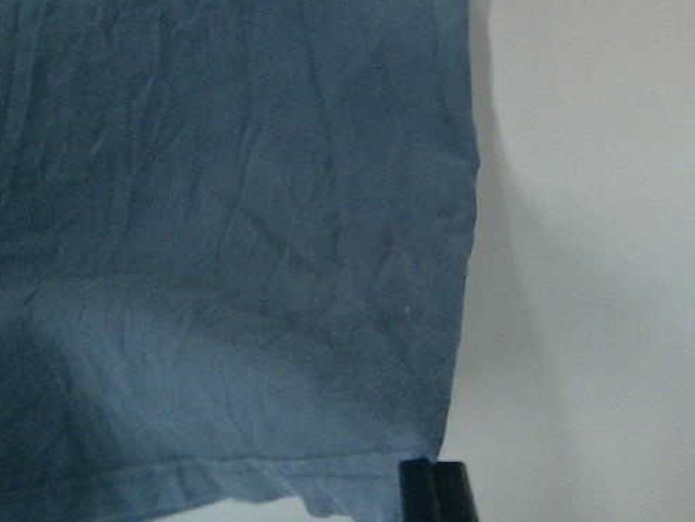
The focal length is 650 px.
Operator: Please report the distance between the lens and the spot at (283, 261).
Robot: It's 0.327 meters away.
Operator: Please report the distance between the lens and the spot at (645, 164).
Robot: It's 0.320 meters away.
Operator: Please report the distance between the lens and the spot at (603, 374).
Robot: It's 0.308 meters away.
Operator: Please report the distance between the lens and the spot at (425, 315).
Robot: It's 0.307 meters away.
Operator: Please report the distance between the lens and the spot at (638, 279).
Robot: It's 0.312 meters away.
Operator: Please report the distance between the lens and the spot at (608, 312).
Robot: It's 0.312 meters away.
